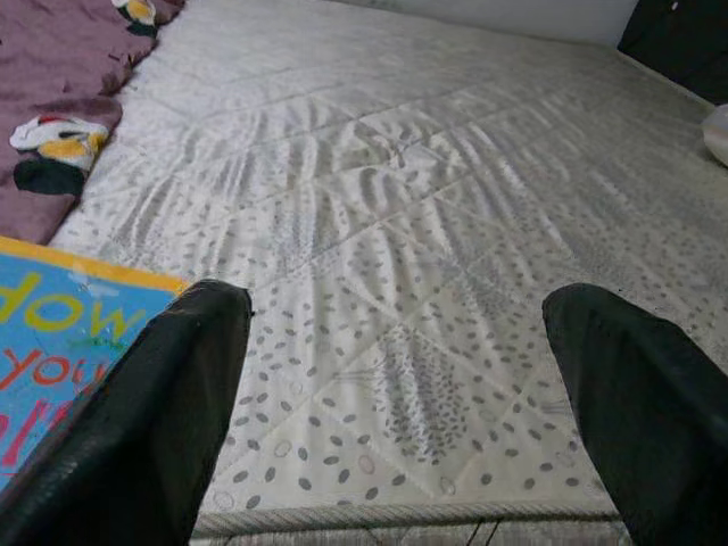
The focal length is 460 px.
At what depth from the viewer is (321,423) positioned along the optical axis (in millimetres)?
290

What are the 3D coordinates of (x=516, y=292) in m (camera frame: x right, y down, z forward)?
(0.139, 0.022, 0.420)

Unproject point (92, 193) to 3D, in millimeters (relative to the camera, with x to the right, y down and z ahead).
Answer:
(-254, -71, 435)

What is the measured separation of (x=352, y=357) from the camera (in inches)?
13.14

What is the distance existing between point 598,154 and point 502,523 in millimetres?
648

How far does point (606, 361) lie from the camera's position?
0.08m

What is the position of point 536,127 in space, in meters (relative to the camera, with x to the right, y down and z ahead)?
(0.291, -0.237, 0.775)

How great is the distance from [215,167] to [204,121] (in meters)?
0.12

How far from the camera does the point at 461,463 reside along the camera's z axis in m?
0.28

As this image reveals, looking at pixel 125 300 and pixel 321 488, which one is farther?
pixel 125 300

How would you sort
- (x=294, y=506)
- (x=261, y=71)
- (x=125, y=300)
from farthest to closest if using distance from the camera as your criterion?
(x=261, y=71) → (x=125, y=300) → (x=294, y=506)

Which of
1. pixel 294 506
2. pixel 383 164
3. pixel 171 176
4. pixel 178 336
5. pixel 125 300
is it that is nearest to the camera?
pixel 178 336

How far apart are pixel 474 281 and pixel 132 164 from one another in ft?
1.21

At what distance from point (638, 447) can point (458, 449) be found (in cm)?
23.6

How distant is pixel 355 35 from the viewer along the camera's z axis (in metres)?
1.03

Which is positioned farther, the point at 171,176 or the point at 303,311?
the point at 171,176

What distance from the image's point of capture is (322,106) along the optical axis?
0.69 metres

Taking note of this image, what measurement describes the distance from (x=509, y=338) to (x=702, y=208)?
470mm

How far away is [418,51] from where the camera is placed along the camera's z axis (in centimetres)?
102.8

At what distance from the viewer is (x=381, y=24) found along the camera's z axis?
117.4 cm

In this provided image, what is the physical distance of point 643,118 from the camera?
0.94 m

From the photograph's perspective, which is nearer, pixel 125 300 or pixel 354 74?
pixel 125 300

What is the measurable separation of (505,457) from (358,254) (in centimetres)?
21.1
